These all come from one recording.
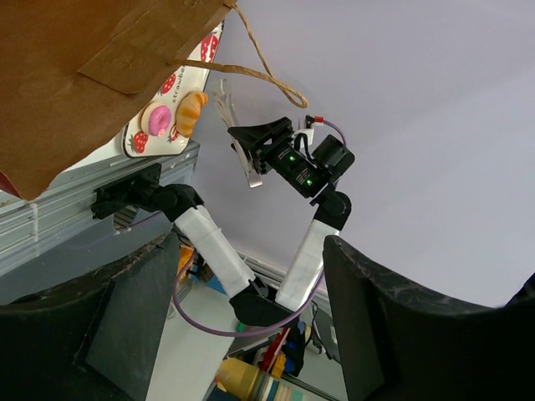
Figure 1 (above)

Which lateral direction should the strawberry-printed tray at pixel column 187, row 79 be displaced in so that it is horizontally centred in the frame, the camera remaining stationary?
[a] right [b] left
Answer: a
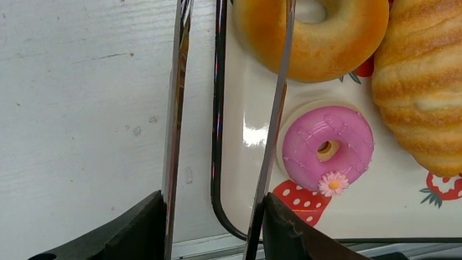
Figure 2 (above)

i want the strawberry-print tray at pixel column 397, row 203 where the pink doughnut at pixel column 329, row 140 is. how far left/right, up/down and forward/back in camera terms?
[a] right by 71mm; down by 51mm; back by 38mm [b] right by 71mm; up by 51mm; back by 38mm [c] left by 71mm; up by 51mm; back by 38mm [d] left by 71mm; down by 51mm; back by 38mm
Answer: c
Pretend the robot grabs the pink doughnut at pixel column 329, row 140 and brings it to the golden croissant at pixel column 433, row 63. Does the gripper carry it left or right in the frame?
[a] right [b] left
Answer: a
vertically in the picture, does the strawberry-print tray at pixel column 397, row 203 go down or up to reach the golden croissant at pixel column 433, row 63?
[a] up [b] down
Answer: a
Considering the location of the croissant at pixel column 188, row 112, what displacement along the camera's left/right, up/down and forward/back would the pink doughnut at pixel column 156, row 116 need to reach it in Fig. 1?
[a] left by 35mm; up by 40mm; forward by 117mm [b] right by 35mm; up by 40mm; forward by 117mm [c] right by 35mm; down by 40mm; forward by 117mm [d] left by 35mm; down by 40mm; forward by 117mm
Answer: b
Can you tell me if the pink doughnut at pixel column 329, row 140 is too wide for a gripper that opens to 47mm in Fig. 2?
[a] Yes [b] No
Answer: a
